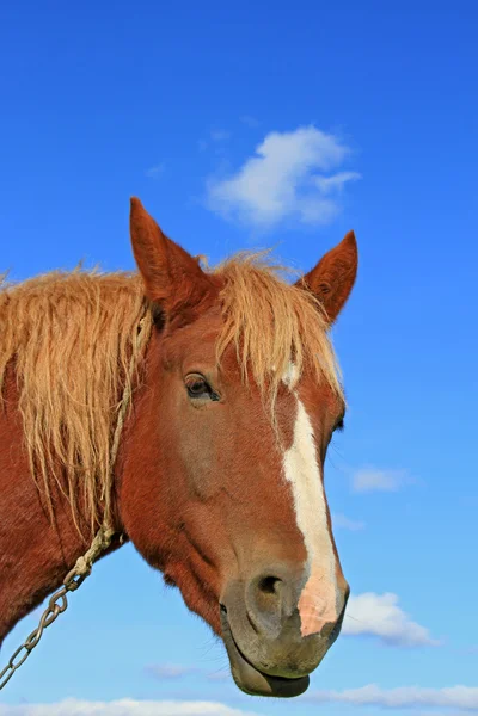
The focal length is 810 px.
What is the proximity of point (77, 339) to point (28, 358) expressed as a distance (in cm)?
30

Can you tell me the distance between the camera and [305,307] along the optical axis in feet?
16.2

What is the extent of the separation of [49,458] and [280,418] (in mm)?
1365

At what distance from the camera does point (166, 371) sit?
187 inches

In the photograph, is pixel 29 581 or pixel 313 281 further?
pixel 313 281

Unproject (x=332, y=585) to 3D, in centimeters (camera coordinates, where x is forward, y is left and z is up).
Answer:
(379, -44, -106)

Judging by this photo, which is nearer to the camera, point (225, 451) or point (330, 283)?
point (225, 451)

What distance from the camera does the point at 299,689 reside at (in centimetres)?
395

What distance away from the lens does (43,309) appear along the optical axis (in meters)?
4.95

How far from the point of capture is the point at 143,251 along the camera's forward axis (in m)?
4.77

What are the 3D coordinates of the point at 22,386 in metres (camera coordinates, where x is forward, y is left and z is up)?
(4.77, 1.28, -0.17)

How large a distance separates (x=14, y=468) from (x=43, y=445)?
21 cm

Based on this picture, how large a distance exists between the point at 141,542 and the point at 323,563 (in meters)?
1.26

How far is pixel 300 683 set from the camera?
13.0ft

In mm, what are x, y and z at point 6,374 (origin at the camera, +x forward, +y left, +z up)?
(4812, 1379, -96)

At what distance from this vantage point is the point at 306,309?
4914 mm

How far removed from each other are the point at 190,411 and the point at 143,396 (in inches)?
17.3

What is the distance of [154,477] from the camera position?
4.59 meters

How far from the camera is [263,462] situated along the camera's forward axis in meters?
4.16

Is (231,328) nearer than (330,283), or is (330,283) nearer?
(231,328)

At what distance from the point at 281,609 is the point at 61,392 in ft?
5.90
